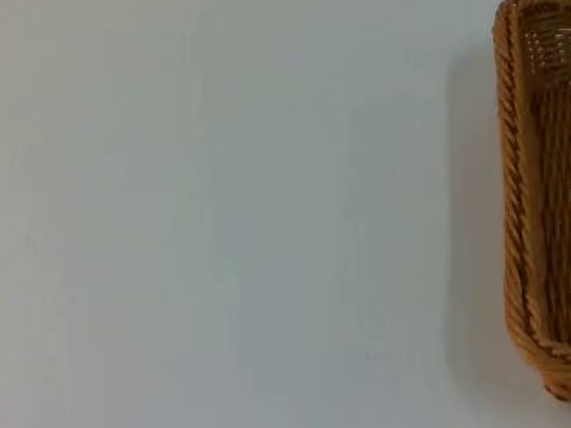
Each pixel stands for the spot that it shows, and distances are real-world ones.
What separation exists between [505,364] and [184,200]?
0.222 m

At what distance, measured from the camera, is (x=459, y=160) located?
1.864ft

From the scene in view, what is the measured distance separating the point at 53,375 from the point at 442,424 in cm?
20.5

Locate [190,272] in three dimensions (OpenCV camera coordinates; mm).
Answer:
(-55, 34, 517)

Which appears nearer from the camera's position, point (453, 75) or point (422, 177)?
point (422, 177)

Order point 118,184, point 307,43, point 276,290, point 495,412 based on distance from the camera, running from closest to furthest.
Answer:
point 495,412 < point 276,290 < point 118,184 < point 307,43

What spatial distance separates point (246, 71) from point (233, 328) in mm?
228

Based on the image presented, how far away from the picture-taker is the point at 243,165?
1.887 feet

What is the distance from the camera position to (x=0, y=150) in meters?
0.597

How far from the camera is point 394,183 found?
21.93 inches

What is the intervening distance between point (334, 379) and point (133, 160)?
0.215m

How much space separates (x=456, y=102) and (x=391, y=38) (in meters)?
0.086

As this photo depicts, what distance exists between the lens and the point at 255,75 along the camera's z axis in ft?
2.095

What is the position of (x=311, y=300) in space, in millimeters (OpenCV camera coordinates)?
(15, 49, 497)

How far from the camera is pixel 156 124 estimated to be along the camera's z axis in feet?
1.996

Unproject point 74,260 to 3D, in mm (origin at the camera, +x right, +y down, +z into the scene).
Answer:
(-124, 28, 528)

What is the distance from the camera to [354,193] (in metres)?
0.553

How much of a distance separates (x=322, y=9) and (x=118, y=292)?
299mm

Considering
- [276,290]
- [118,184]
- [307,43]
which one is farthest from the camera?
[307,43]

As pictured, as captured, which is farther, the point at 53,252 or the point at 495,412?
the point at 53,252

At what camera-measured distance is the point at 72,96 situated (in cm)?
63.2

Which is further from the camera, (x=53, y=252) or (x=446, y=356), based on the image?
(x=53, y=252)

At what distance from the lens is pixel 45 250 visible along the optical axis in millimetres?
535
